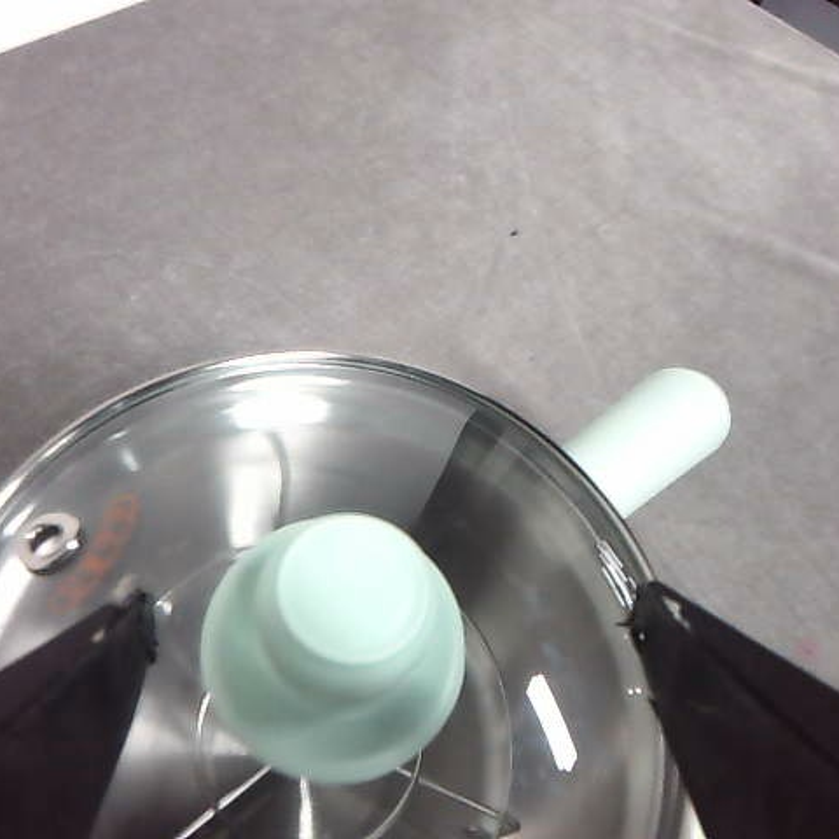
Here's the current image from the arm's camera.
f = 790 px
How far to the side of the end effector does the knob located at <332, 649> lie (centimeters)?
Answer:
left by 1.1 centimeters
